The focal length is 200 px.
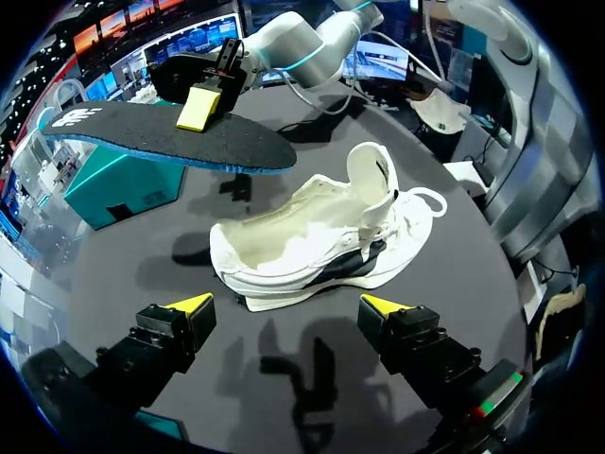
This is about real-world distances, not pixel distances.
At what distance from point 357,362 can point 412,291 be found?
4.70 inches

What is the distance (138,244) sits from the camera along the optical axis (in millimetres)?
295

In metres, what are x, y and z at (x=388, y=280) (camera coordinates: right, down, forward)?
(0.120, 0.070, 0.234)

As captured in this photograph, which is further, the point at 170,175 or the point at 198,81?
the point at 170,175

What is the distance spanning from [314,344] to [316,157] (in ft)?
1.115

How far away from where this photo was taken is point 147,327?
0.053 m

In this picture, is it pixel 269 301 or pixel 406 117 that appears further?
pixel 406 117

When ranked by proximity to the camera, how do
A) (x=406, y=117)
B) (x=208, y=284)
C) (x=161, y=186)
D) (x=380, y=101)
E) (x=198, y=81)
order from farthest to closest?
(x=380, y=101) > (x=406, y=117) > (x=161, y=186) > (x=208, y=284) > (x=198, y=81)

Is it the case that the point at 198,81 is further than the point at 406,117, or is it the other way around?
the point at 406,117

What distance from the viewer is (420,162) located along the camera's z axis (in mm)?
381

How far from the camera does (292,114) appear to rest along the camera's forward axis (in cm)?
52.6

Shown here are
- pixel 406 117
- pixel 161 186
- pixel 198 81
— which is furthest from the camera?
pixel 406 117

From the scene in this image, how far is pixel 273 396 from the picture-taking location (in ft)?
0.548

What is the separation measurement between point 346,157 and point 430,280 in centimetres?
28.7

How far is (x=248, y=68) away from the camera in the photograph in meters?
0.203

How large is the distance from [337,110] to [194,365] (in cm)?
69.3

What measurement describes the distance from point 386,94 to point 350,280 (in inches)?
136.02

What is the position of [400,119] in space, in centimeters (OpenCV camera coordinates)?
(128.5, -131.3, 196.2)

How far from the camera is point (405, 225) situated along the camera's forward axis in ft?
0.703

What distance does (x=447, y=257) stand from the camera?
0.249 m

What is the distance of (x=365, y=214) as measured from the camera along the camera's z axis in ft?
0.460

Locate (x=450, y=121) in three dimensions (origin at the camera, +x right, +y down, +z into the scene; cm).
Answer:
(150.2, -101.9, 130.2)

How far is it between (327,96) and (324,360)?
0.763 m
